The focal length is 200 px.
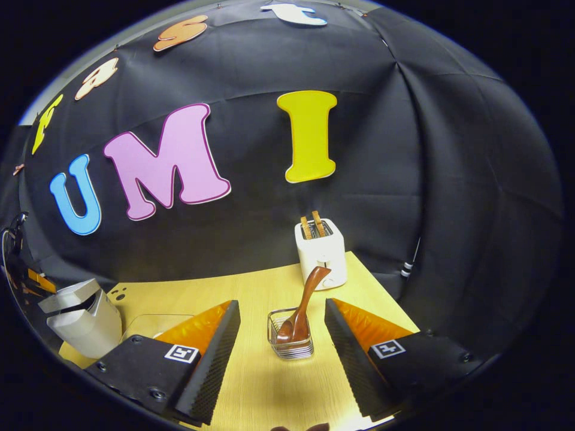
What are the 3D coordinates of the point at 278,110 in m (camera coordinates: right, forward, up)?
(-0.019, 0.434, 0.314)

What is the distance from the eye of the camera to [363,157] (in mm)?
541

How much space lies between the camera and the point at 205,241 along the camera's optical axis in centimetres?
57.9

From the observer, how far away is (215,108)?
39.8cm

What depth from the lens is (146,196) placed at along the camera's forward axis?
447mm

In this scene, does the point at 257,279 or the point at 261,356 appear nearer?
the point at 261,356

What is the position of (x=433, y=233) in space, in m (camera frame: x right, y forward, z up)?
(0.478, 0.491, -0.062)

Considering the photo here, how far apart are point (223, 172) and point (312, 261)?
353 millimetres

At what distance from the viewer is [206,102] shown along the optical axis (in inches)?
15.20

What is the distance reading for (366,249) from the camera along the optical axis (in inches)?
25.84

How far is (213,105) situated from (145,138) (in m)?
0.21

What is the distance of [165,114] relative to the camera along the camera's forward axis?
0.37 meters

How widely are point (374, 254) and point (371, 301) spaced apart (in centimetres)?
28.4

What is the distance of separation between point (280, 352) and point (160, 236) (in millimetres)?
529

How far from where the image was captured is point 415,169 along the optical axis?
51.9cm

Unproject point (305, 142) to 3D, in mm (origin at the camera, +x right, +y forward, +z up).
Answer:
(53, 493, 227)

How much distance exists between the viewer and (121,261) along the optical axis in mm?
541

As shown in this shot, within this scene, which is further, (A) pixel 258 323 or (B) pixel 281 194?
(B) pixel 281 194

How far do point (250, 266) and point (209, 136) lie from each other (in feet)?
1.65

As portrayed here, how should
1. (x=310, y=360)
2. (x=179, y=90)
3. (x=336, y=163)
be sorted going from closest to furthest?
(x=310, y=360) < (x=179, y=90) < (x=336, y=163)

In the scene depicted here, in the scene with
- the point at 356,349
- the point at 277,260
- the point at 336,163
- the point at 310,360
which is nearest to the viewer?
the point at 356,349

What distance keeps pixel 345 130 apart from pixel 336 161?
0.374ft
